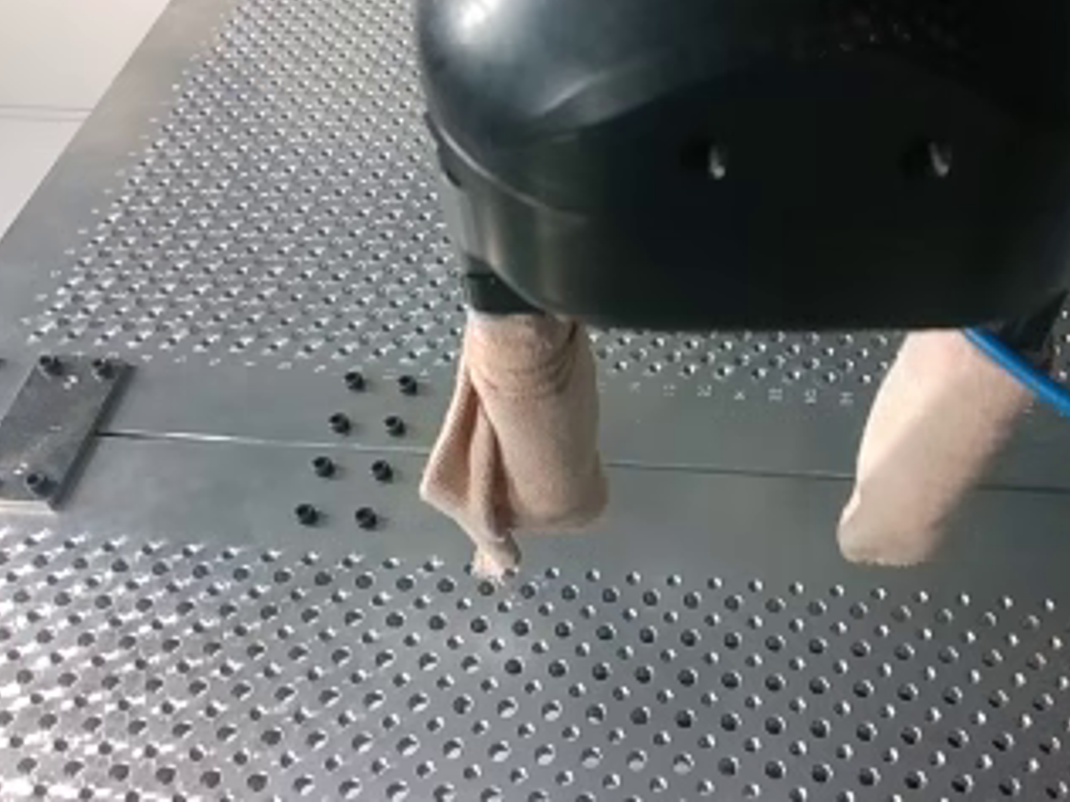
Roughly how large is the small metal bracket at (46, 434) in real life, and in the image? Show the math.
Actual span ≈ 9.8 cm
Edges: (3, 508), (91, 360)
Span in the image = √((91 - 3)² + (508 - 360)²) = 172 px
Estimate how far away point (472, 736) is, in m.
0.453
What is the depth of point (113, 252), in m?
0.646
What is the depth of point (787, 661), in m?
0.476
